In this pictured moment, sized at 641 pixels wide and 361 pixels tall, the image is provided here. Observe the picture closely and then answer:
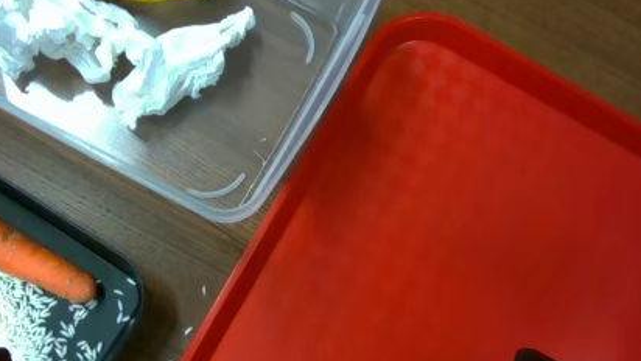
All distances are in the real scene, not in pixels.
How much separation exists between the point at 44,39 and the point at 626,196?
390 millimetres

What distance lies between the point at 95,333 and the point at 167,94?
14.9 cm

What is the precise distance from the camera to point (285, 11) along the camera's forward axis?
0.354 m

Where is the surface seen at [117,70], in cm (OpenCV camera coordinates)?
(-13.3, -7.2, 32.0)

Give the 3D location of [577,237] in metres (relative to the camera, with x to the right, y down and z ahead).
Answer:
(0.169, 0.038, 0.350)

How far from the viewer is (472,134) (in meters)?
0.355

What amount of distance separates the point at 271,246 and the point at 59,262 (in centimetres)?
12.4

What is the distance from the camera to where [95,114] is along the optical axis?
31.4cm

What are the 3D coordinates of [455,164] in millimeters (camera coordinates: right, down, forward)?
(88, -11, 348)

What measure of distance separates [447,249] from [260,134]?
14.2 cm

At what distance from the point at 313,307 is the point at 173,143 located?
0.136 meters

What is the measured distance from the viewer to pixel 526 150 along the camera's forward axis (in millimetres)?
359

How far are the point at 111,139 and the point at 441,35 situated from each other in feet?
0.767

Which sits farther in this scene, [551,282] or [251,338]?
[551,282]

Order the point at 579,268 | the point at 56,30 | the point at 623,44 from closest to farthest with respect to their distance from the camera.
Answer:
the point at 56,30 < the point at 579,268 < the point at 623,44

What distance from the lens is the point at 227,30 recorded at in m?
0.315

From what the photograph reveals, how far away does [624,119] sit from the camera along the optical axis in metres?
0.361

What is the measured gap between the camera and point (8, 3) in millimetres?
273

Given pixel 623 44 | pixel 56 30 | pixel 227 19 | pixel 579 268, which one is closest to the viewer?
pixel 56 30

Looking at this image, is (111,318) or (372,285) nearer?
(111,318)

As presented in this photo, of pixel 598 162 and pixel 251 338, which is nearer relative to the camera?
pixel 251 338

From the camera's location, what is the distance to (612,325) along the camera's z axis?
340 mm

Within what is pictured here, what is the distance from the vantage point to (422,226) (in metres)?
0.334
